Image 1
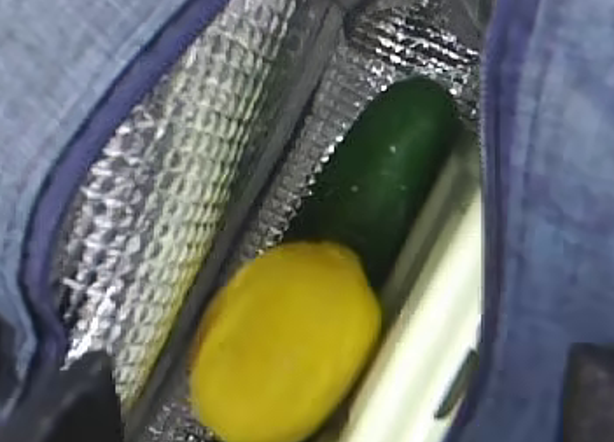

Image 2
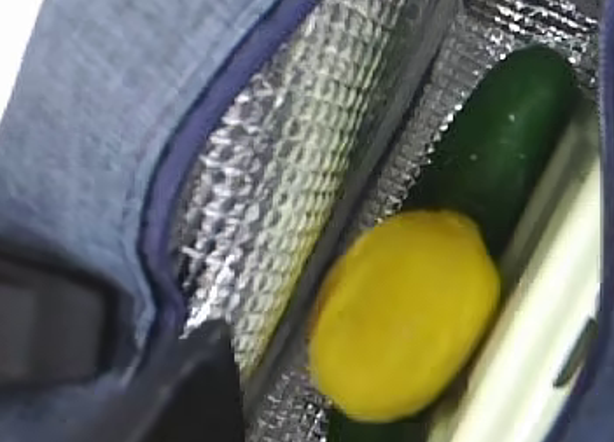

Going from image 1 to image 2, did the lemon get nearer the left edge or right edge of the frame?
right edge
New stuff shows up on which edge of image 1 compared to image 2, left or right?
right
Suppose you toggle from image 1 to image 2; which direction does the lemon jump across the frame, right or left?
right
